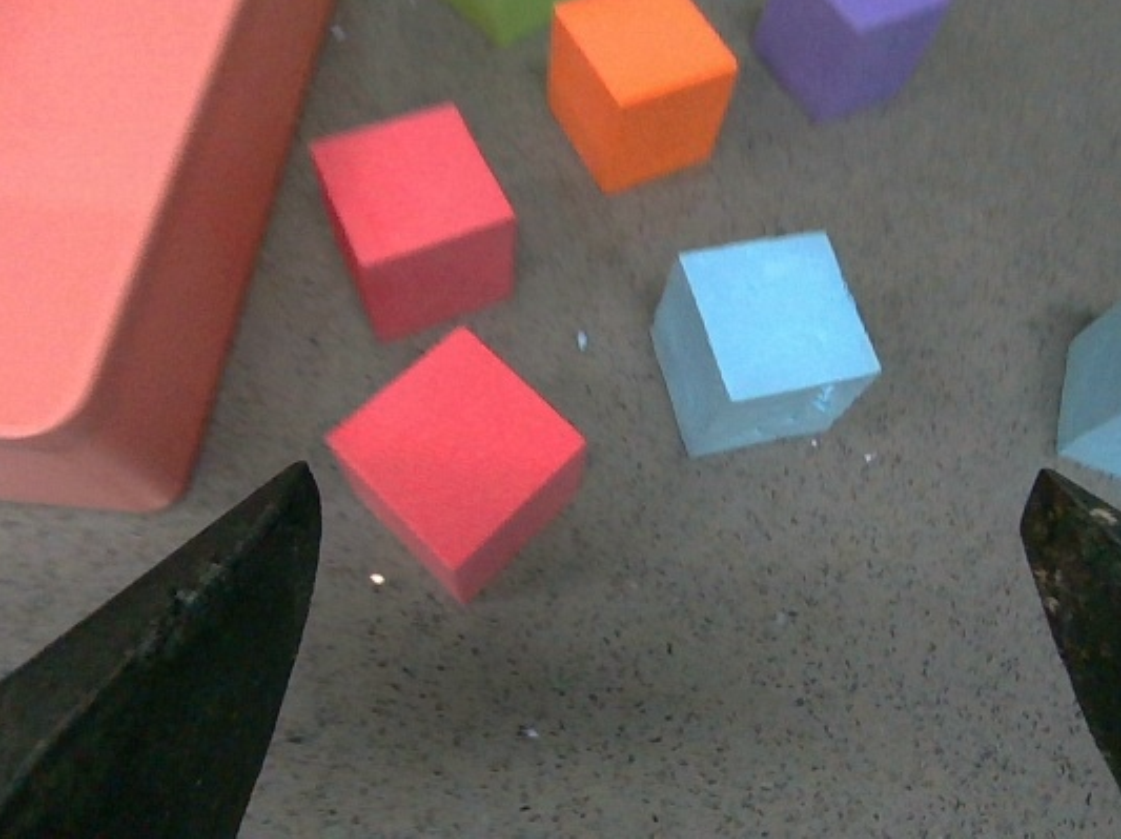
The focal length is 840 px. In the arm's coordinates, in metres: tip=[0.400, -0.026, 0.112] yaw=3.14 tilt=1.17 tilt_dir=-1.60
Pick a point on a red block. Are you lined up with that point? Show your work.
Red block: at (421, 213)
Spot straight below the gripper: (564, 799)
Offset right in the picture ≈ -0.061 m
Offset up in the picture ≈ 0.175 m
Picture right, in the arm's axes = (cos(yaw), sin(yaw)) = (cos(3.14), sin(3.14)) = (-1.000, 0.002)
Picture up, in the arm's axes = (-sin(yaw), cos(yaw)) = (-0.002, -1.000)
Move = offset right × picture right + offset up × picture up = -0.061 × (-1.000, 0.002) + 0.175 × (-0.002, -1.000) = (0.061, -0.175) m
Target = tip + move = (0.400, -0.026) + (0.061, -0.175) = (0.461, -0.201) m
Distance to move = √(0.061² + (-0.175)²) = 0.185 m
Lined up (within 0.02 m)? 0.185 ≥ 0.02, so no
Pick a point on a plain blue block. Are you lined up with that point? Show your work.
Plain blue block: at (766, 356)
Spot straight below the gripper: (564, 799)
Offset right in the picture ≈ 0.063 m
Offset up in the picture ≈ 0.127 m
Picture right, in the arm's axes = (cos(yaw), sin(yaw)) = (cos(3.14), sin(3.14)) = (-1.000, 0.002)
Picture up, in the arm's axes = (-sin(yaw), cos(yaw)) = (-0.002, -1.000)
Move = offset right × picture right + offset up × picture up = 0.063 × (-1.000, 0.002) + 0.127 × (-0.002, -1.000) = (-0.063, -0.127) m
Target = tip + move = (0.400, -0.026) + (-0.063, -0.127) = (0.337, -0.153) m
Distance to move = √((-0.063)² + (-0.127)²) = 0.142 m
Lined up (within 0.02 m)? 0.142 ≥ 0.02, so no
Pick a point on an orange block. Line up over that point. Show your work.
Orange block: at (640, 66)
Spot straight below the gripper: (564, 799)
Offset right in the picture ≈ 0.021 m
Offset up in the picture ≈ 0.260 m
Picture right, in the arm's axes = (cos(yaw), sin(yaw)) = (cos(3.14), sin(3.14)) = (-1.000, 0.002)
Picture up, in the arm's axes = (-sin(yaw), cos(yaw)) = (-0.002, -1.000)
Move = offset right × picture right + offset up × picture up = 0.021 × (-1.000, 0.002) + 0.260 × (-0.002, -1.000) = (-0.022, -0.260) m
Target = tip + move = (0.400, -0.026) + (-0.022, -0.260) = (0.378, -0.286) m
Distance to move = √((-0.022)² + (-0.260)²) = 0.261 m
Lined up already (within 0.02 m)? 0.261 ≥ 0.02, so no
